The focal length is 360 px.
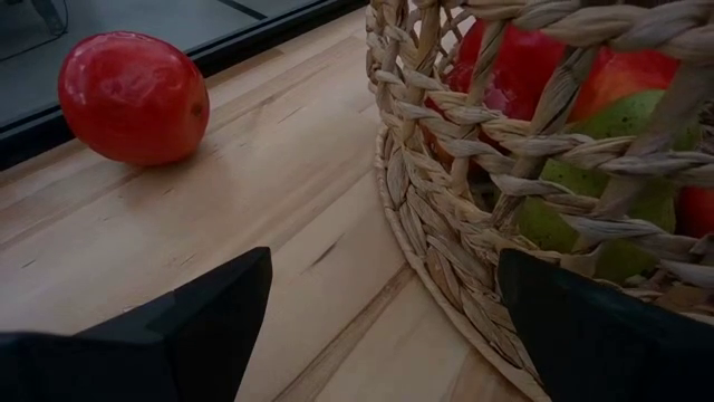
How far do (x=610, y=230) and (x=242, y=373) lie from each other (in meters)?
0.106

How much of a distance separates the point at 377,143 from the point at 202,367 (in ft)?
0.682

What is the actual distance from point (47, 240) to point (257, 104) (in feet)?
0.525

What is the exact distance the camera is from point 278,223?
0.210 metres

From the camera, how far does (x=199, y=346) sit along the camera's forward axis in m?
0.067

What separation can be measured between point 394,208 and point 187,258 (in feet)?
0.392

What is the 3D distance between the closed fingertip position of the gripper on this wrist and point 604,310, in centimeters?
5.5

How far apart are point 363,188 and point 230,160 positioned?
9.2 cm

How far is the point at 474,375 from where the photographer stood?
0.160 m

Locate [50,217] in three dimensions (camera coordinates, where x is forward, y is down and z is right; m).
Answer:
(0.206, 0.007, -0.178)

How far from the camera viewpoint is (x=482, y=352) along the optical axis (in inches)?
6.45

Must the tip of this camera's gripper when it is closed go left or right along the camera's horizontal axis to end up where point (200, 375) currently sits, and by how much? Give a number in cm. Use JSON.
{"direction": "left", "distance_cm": 4.0}

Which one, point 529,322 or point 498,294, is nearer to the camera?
point 529,322

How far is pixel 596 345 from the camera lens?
70 millimetres

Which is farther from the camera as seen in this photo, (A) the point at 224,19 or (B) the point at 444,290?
(A) the point at 224,19

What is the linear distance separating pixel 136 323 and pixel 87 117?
18.3cm

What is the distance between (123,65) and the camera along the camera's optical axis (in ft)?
0.632

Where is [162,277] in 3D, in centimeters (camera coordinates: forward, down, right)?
(18.5, 3.7, -10.2)

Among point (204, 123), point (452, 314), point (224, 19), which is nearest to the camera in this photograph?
point (452, 314)

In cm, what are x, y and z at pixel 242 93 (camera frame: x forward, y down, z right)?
(29.2, -9.1, -9.5)

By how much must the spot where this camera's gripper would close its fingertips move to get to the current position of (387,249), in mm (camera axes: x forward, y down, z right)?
(92, 6, 5)

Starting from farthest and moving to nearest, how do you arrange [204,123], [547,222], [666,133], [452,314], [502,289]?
[204,123], [452,314], [547,222], [502,289], [666,133]

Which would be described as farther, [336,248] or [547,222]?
[336,248]

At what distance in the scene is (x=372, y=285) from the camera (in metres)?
0.188

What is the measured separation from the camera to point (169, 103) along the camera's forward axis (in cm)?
20.1

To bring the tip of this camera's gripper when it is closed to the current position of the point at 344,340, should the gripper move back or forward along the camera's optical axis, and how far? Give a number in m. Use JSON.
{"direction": "forward", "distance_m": 0.059}

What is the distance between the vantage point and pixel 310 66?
1.063 feet
